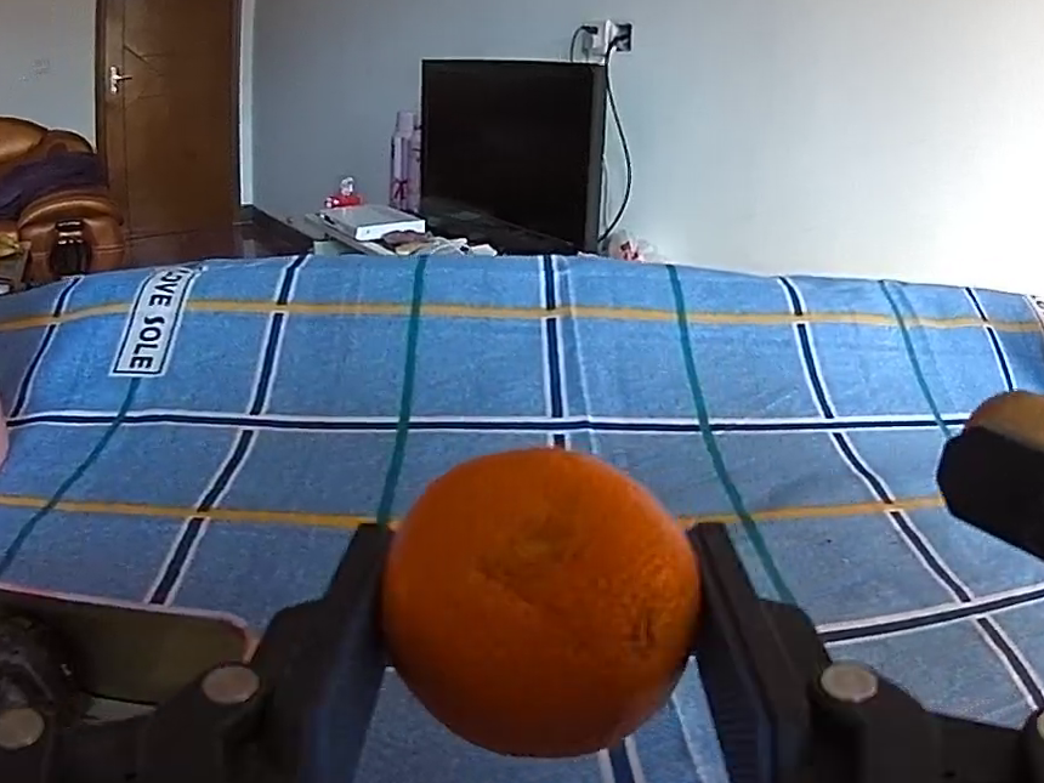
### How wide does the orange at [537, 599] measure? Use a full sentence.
The estimated width of the orange at [537, 599] is 1.7 inches.

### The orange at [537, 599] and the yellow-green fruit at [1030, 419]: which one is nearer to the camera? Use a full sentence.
Of the yellow-green fruit at [1030, 419] and the orange at [537, 599], the one nearer the lens is the orange.

